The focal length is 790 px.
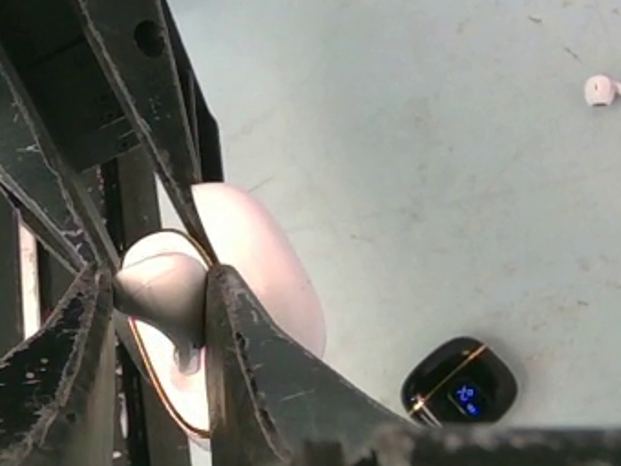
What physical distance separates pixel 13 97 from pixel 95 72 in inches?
1.62

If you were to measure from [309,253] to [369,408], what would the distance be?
383 mm

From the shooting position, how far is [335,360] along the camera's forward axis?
44.6cm

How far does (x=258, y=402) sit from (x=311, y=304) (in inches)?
3.53

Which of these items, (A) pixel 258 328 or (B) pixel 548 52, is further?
(B) pixel 548 52

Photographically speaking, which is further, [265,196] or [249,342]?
[265,196]

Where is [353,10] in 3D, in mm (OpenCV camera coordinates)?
(26, -145, 517)

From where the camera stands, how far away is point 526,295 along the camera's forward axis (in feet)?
1.475

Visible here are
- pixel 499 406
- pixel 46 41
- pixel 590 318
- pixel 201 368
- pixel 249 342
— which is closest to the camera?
pixel 249 342

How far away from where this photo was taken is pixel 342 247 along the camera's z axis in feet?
1.532

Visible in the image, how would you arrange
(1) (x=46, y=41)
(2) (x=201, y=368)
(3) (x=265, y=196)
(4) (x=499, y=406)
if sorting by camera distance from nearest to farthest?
(2) (x=201, y=368) < (1) (x=46, y=41) < (4) (x=499, y=406) < (3) (x=265, y=196)

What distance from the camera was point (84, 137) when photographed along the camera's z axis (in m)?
0.236

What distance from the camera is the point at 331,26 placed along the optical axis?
20.27 inches

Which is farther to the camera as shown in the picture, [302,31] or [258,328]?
[302,31]

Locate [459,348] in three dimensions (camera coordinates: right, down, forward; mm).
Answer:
(73, 58, 425)

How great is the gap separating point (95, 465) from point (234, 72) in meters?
0.438

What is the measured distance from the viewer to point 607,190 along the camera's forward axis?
0.464m

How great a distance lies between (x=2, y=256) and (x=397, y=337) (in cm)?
24.6

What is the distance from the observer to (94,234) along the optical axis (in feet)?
0.641

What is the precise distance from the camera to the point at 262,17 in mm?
522

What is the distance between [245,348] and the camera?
0.330ft

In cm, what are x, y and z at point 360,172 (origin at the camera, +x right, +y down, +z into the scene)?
(2.8, -3.6, 48.0)

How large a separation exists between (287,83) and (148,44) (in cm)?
31.7
